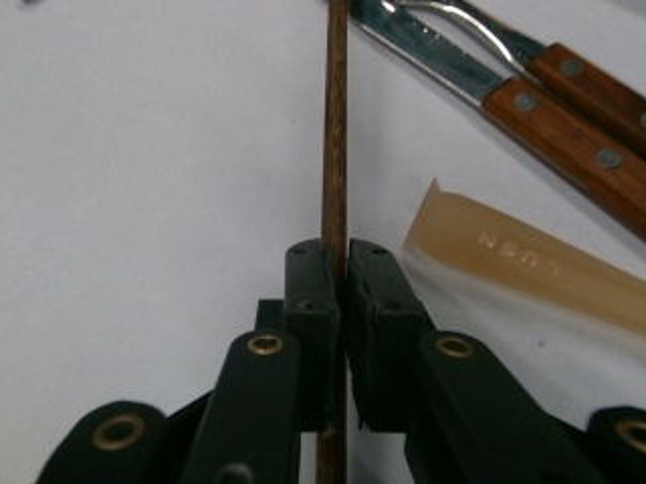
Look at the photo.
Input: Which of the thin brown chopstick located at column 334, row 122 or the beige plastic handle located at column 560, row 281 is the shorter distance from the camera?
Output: beige plastic handle
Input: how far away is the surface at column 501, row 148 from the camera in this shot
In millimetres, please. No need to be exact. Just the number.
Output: 137
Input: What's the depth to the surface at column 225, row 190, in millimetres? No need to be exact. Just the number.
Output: 135
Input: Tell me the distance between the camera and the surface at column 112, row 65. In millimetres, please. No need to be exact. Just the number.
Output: 158
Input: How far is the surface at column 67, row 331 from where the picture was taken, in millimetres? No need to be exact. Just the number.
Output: 121
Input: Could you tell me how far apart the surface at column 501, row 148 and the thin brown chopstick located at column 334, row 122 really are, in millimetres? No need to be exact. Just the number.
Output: 51
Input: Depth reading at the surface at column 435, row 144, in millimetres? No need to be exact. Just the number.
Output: 138
